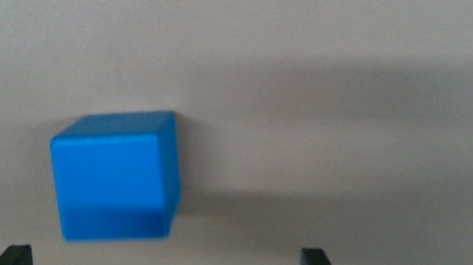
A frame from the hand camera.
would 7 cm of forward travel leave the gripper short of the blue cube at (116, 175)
No
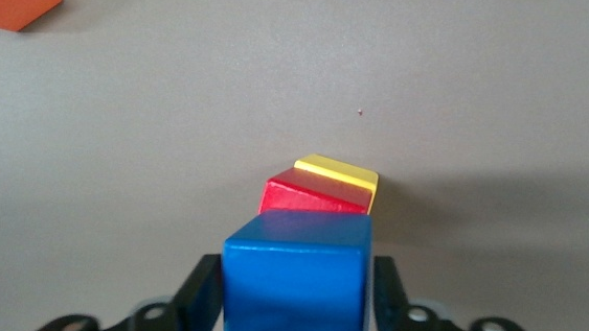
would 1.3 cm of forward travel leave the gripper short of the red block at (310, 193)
Yes
